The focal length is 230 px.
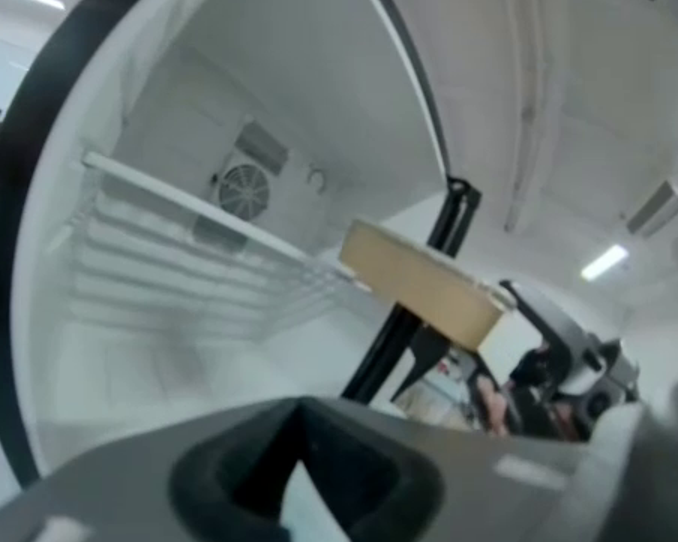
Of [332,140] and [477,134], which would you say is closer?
[332,140]

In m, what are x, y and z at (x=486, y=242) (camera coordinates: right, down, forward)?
(2.706, -0.538, 3.918)

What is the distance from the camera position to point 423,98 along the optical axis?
19.5 centimetres

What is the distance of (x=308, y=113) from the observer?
0.268 meters

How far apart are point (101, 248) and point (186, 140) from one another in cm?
16.3

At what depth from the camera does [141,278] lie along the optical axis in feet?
0.722

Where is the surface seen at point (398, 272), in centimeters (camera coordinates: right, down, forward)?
(4.3, 0.1, 16.7)

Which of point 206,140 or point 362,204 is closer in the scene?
point 206,140

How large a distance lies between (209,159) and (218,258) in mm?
140

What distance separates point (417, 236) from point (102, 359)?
440 millimetres

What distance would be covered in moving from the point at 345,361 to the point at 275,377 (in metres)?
0.121

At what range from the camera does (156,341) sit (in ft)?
0.792

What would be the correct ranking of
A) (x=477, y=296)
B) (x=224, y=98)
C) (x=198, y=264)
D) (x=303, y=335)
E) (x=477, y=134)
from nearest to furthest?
1. (x=477, y=296)
2. (x=224, y=98)
3. (x=198, y=264)
4. (x=303, y=335)
5. (x=477, y=134)

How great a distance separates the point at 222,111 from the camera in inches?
9.00

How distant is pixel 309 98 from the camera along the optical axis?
237 millimetres

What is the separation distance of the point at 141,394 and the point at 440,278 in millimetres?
290

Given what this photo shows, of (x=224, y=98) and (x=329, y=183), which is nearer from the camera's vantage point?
(x=224, y=98)

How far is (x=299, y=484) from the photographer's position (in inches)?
8.44

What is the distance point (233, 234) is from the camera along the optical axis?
0.308 m

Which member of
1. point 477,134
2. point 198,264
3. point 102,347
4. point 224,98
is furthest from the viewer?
point 477,134

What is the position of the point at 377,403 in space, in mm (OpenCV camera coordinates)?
(76, 236, 375)

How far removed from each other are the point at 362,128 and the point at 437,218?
0.169 metres

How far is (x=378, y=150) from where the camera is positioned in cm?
29.8
